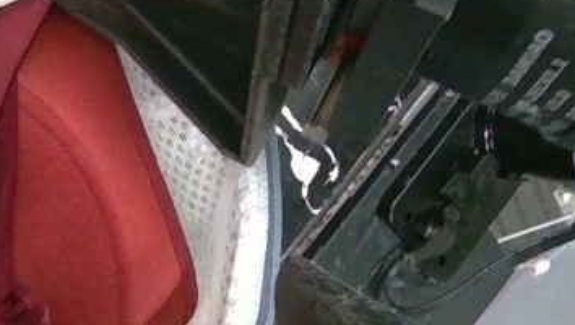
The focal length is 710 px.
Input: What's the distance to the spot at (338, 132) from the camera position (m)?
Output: 0.176 meters
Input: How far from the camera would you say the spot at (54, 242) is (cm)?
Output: 20.2 centimeters
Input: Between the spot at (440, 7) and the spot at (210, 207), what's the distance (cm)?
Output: 10.5 centimeters
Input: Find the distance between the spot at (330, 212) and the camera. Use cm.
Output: 38.4 centimeters
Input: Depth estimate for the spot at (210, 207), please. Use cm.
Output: 20.5 centimeters
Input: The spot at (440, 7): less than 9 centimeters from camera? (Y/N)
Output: N
